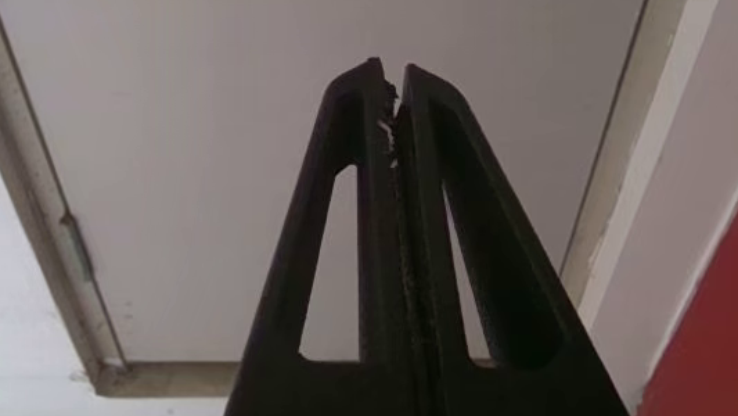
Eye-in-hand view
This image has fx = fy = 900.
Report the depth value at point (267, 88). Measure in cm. 67.6 cm.
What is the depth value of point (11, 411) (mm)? 989 mm.
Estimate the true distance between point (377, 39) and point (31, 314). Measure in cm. 44.1 cm.
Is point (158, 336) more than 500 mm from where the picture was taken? Yes.
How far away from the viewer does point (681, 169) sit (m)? 0.728 m.
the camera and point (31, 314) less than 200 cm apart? Yes.
